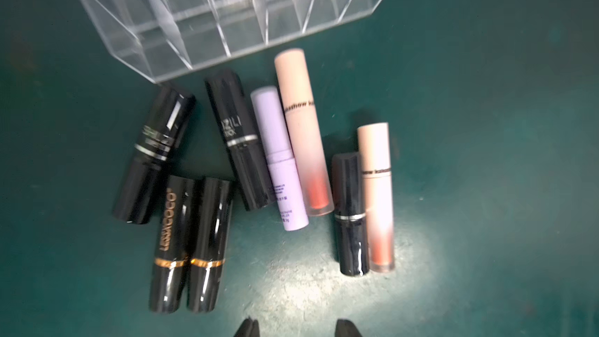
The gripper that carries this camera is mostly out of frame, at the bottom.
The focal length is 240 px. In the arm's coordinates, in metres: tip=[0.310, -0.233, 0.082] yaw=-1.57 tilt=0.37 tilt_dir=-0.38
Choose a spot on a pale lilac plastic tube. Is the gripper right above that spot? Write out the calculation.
Pale lilac plastic tube: at (268, 109)
Where the gripper would land: (283, 263)
Gap right in the picture ≈ -0.009 m
Gap up in the picture ≈ 0.095 m
Picture right, in the arm's axes = (cos(yaw), sin(yaw)) = (cos(-1.57), sin(-1.57)) = (0.001, -1.000)
Picture up, in the arm's axes = (-sin(yaw), cos(yaw)) = (1.000, 0.001)
Move = gap right × picture right + gap up × picture up = -0.009 × (0.001, -1.000) + 0.095 × (1.000, 0.001) = (0.095, 0.009) m
New position = tip + move = (0.310, -0.233) + (0.095, 0.009) = (0.405, -0.224) m
Distance to move = √(0.095² + 0.009²) = 0.095 m
Lined up (within 0.02 m)? 0.095 ≥ 0.02, so no
